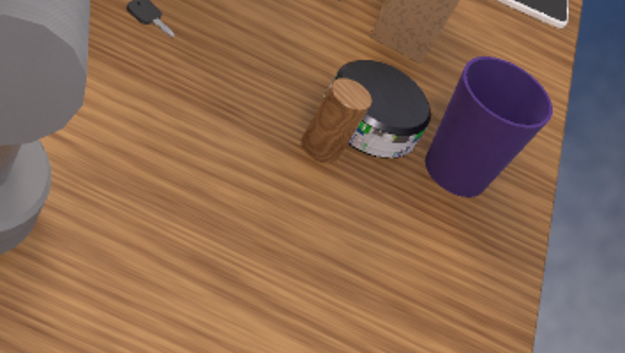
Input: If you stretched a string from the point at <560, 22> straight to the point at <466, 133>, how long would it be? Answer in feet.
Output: 1.1
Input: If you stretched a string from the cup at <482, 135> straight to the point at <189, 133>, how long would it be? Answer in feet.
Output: 0.7
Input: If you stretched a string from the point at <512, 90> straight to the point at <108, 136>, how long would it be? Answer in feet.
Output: 1.1
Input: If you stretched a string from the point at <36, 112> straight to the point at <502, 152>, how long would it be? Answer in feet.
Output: 1.4
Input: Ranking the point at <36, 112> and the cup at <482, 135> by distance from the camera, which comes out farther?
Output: cup at <482, 135>
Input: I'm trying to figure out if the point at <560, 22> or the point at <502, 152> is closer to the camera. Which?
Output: point at <502, 152>
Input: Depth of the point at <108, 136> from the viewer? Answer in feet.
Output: 4.3
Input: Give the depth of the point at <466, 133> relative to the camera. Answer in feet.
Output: 4.5
